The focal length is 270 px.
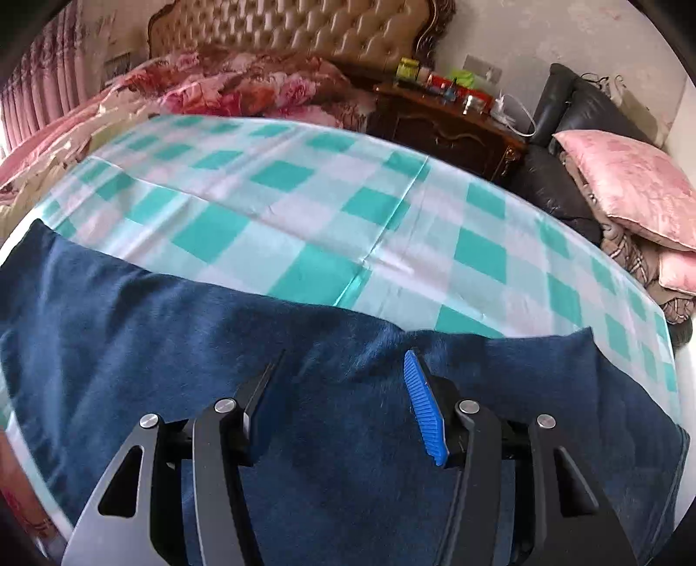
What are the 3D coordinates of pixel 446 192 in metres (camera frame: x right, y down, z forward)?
(0.116, -0.116, 0.296)

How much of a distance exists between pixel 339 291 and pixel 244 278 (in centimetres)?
6.9

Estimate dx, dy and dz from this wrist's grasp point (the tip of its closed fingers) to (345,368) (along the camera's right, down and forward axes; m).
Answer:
(-0.004, 0.006, 0.011)

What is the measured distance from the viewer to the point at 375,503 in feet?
0.316

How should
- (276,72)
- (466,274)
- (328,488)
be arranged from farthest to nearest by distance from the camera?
1. (276,72)
2. (466,274)
3. (328,488)

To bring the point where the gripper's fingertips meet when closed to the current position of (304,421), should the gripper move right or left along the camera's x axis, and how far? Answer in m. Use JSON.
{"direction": "left", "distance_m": 0.025}

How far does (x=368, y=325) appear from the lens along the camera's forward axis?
154mm

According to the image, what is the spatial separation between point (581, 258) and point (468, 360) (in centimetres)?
30.5

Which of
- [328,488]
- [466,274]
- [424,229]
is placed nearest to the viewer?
[328,488]

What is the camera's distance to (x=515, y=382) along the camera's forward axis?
139mm

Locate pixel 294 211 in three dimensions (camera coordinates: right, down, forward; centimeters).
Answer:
(-5.2, -7.0, 23.6)

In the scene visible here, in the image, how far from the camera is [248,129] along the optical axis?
37.2cm

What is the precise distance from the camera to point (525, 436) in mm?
64

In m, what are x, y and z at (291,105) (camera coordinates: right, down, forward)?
(-0.197, -0.606, 0.724)

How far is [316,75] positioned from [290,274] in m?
0.963

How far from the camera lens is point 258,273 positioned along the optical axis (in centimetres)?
18.9

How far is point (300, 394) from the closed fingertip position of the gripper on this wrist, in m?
0.033

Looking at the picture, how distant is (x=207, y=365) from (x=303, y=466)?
0.079 metres

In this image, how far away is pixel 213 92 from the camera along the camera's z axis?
1.786 ft

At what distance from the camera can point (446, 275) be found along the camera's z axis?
212 millimetres

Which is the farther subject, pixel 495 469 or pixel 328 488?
pixel 328 488

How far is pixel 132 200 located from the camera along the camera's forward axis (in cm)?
23.4

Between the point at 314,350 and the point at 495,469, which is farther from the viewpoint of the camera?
the point at 314,350

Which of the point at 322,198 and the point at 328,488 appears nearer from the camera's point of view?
the point at 328,488

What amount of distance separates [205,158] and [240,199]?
0.141 meters

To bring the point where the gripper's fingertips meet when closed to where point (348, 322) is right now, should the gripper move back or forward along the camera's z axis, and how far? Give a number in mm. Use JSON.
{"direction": "forward", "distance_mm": 26}

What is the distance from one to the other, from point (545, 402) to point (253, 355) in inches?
7.35
